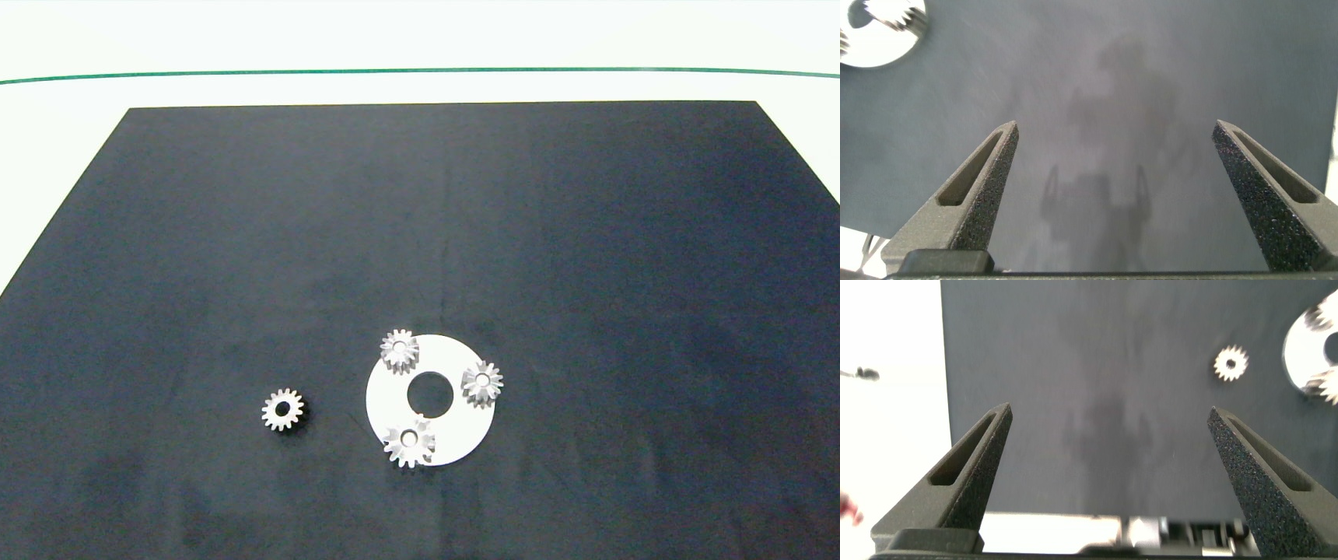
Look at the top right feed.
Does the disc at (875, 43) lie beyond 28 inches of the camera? Nope.
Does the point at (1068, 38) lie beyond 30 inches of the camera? Nope.
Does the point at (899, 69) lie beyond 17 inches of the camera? Nope.
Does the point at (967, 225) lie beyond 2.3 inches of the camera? Yep.
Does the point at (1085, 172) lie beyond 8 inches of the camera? Yep.
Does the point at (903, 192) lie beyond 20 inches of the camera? Nope.
